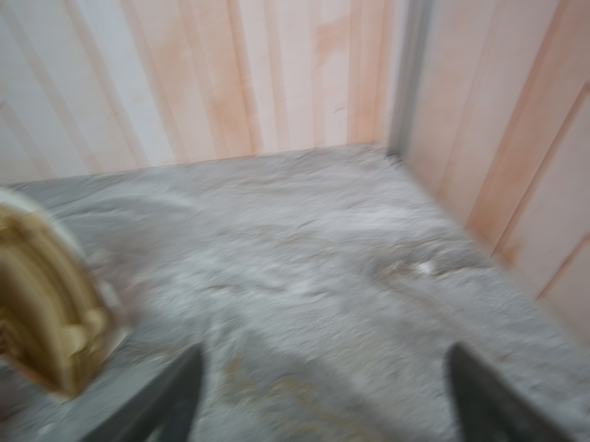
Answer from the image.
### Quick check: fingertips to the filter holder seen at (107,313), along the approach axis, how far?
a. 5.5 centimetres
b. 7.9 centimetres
b

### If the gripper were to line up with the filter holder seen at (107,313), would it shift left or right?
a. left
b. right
a

